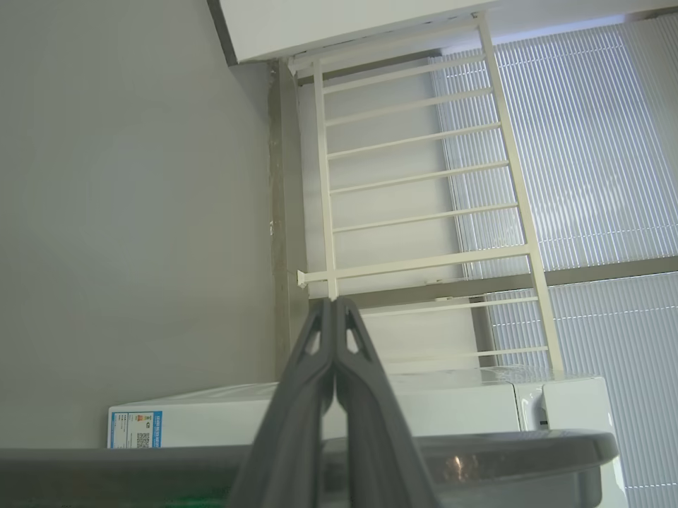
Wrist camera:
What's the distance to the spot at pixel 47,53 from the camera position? 56.4 cm
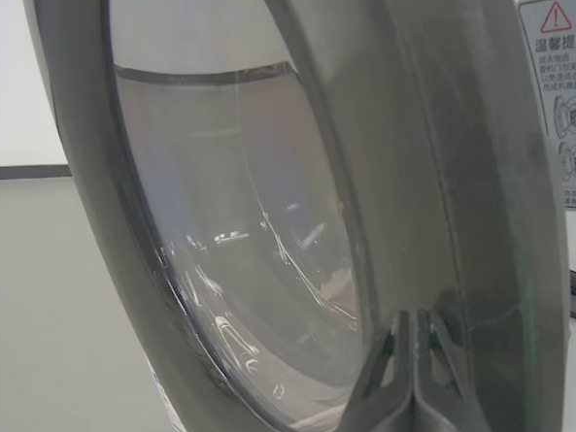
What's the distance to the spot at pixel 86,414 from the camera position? 73.0 cm
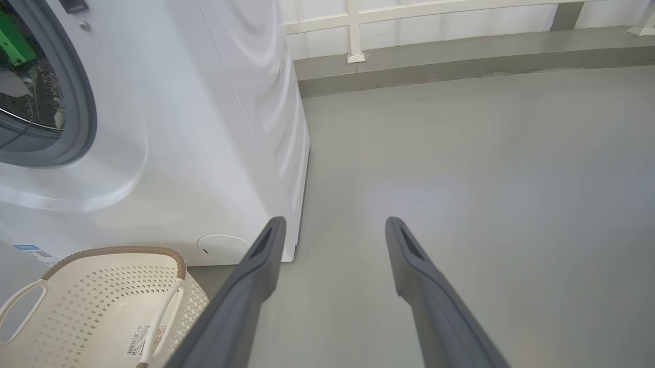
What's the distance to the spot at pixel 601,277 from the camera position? 37.4 cm
